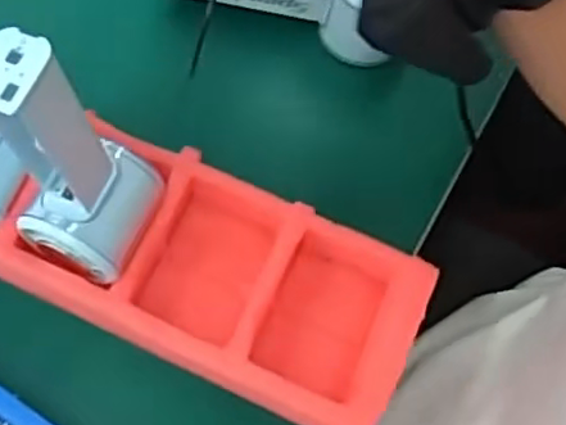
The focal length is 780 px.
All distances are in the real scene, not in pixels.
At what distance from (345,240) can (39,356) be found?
177mm

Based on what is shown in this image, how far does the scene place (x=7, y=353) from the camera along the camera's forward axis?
40.4cm

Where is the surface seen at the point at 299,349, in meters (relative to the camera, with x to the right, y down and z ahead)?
(0.006, 0.070, 0.397)

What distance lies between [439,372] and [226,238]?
0.500 ft

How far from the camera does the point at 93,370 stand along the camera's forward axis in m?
0.42

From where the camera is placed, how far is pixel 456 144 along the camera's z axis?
1.691 ft

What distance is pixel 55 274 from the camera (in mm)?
371

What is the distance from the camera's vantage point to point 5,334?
40.9 centimetres

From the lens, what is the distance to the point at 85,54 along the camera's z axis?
0.50 meters

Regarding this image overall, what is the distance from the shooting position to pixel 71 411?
40.2 cm

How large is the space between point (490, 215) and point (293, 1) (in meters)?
0.22

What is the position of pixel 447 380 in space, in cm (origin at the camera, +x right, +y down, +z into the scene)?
(9.0, 9.6, 46.3)

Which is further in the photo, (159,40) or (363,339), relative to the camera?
(159,40)

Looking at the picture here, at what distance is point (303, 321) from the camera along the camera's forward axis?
1.344 feet

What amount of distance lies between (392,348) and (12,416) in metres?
0.19

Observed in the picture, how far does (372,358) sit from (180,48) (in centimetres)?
24.2

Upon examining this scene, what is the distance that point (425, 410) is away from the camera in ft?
1.49

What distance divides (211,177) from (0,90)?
0.15 meters

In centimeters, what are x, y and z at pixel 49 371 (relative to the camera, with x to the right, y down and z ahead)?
(-12.9, 8.8, 40.9)
